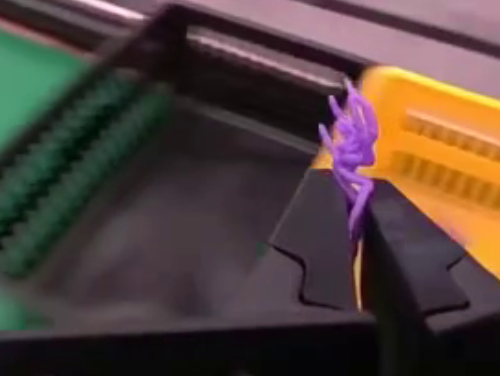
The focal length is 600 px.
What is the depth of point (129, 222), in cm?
25.2
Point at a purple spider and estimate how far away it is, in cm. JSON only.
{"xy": [356, 188], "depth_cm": 10.0}
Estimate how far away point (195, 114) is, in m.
0.30
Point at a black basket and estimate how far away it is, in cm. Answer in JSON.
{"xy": [116, 215], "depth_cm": 25.5}
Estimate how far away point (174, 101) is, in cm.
29.6
